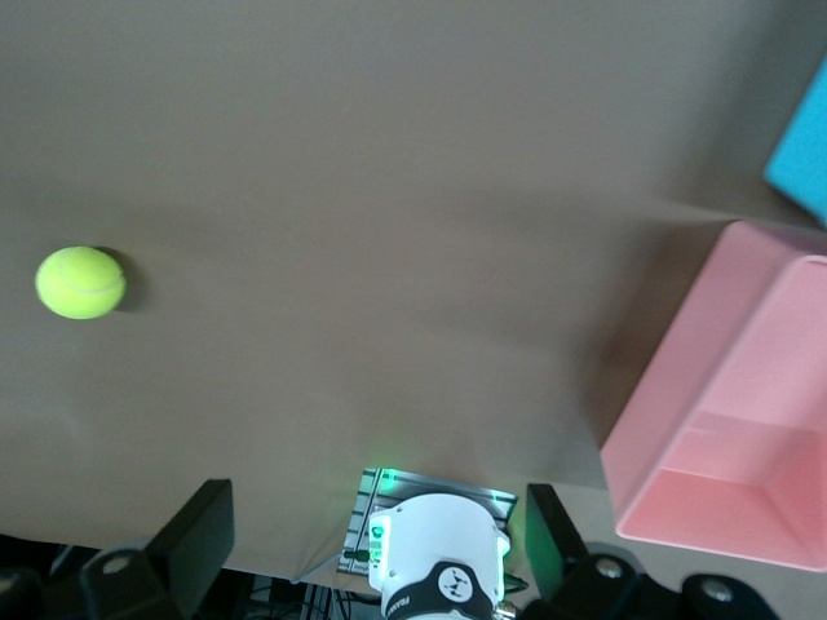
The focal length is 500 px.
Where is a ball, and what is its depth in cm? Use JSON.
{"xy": [79, 282], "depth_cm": 43.2}
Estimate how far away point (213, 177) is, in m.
0.43
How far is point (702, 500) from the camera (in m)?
0.56
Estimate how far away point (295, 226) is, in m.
0.45
